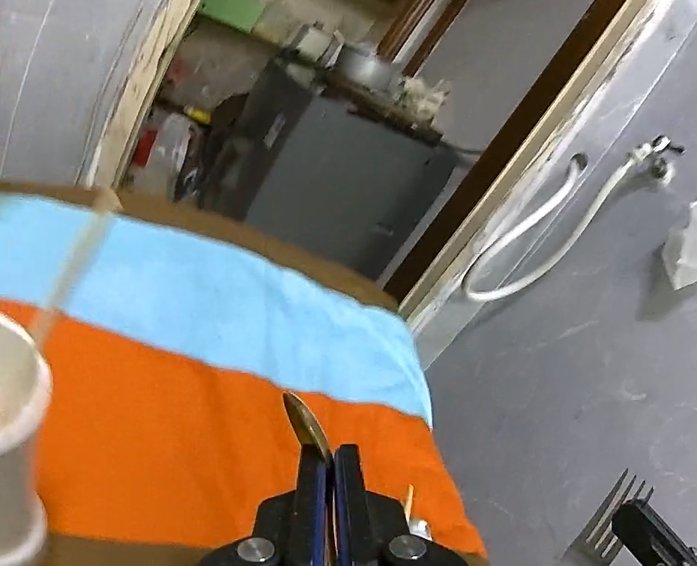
camera distance difference the spot at (186,26) vs the spot at (621,522) ... 446mm
sensor-to-spot at (686,519) distance ... 512mm
farther of the spot at (267,202) and the spot at (466,50) ... The spot at (466,50)
depth reading for the spot at (137,558) ... 194mm
measured depth of the spot at (587,46) ... 798mm
